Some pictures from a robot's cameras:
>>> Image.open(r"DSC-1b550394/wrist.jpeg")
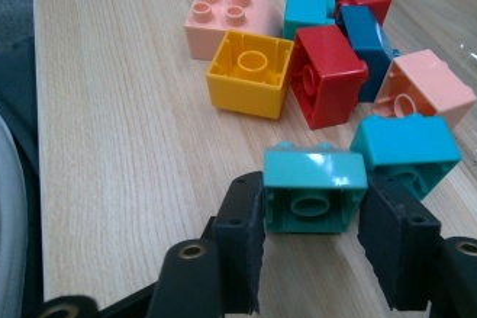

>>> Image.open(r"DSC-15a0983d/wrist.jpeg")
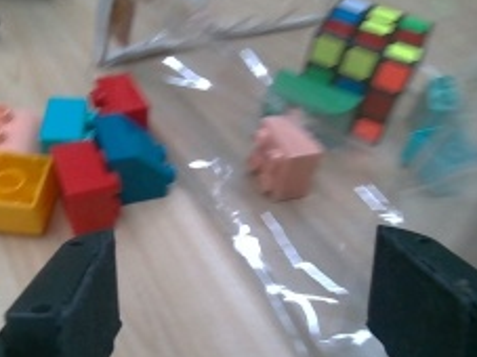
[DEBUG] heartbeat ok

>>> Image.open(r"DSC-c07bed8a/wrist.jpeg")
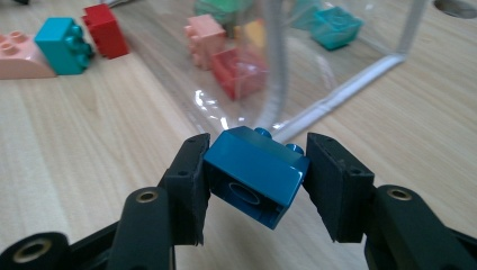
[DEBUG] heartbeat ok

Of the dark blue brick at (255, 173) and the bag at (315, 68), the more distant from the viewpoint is the bag.
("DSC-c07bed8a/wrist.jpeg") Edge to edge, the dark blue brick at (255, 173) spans 32 millimeters.
